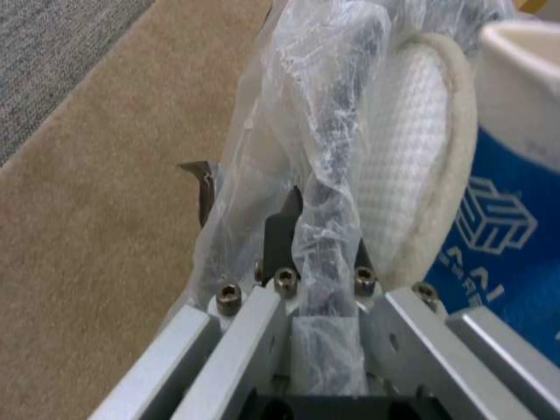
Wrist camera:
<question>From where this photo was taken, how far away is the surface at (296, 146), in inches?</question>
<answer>5.3 inches</answer>
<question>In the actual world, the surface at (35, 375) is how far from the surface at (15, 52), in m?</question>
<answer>0.327 meters</answer>
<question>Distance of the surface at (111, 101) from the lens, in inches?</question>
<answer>17.0 inches</answer>
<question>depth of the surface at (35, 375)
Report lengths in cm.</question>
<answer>30.9 centimeters</answer>
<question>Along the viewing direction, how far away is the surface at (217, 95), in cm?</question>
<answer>50.9 centimeters</answer>
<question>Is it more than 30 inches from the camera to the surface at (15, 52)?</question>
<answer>No</answer>
